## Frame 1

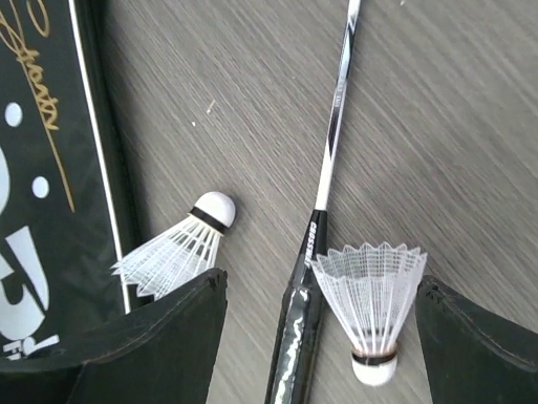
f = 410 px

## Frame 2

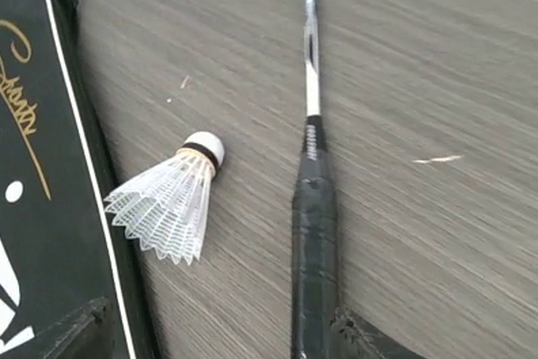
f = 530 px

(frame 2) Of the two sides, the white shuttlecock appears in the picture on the left.
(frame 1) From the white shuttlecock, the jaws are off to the right as seen in the photo.
